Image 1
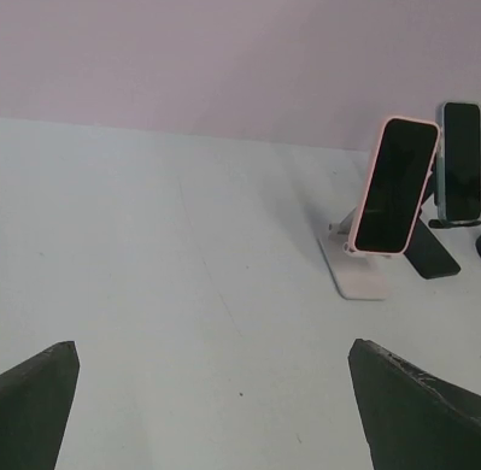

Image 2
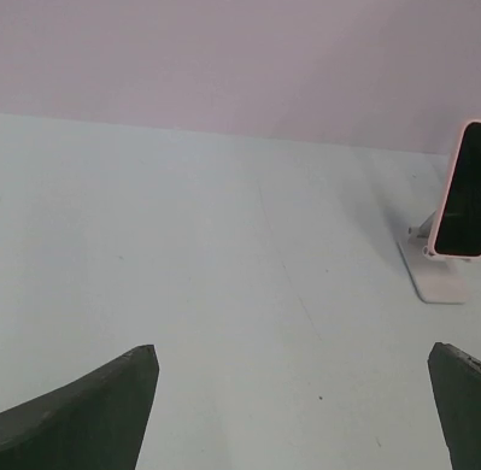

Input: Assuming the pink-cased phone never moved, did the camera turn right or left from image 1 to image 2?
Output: left
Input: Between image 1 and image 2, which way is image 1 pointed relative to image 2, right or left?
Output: right
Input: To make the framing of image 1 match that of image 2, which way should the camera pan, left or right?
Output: left
